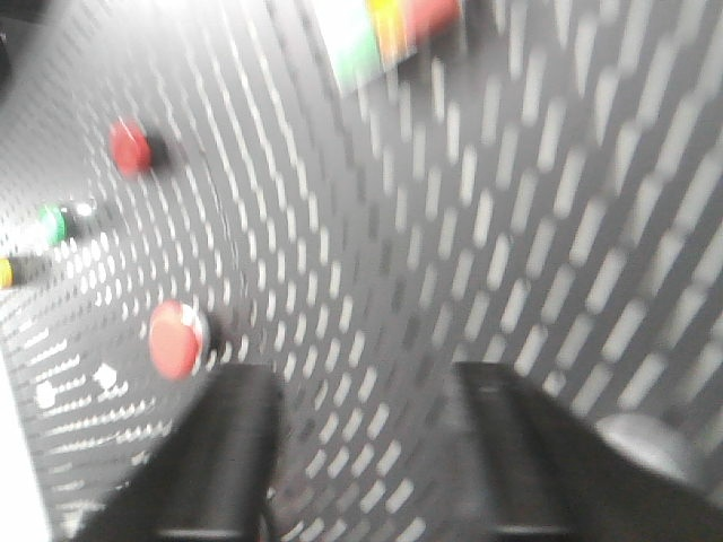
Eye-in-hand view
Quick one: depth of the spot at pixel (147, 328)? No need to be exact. 346 mm
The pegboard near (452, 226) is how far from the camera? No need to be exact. 199 mm
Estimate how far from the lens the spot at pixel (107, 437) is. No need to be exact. 398 mm
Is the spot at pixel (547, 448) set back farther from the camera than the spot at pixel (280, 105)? No
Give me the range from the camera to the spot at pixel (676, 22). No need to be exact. 148 mm
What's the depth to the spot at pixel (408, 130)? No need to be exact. 209 mm
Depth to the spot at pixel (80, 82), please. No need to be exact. 387 mm
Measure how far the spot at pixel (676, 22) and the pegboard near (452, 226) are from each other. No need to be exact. 88 mm
